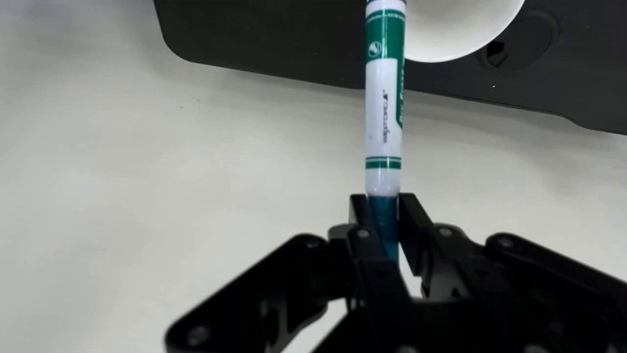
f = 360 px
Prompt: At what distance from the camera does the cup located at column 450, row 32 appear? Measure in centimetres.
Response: 24.8 cm

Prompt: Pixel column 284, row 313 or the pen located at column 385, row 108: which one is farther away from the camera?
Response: the pen located at column 385, row 108

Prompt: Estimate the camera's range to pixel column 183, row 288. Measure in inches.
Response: 15.5 in

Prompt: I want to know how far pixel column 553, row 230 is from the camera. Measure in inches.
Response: 17.0 in

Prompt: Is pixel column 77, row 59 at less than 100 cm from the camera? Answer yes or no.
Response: yes

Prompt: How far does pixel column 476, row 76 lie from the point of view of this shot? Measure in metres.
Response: 0.365 m

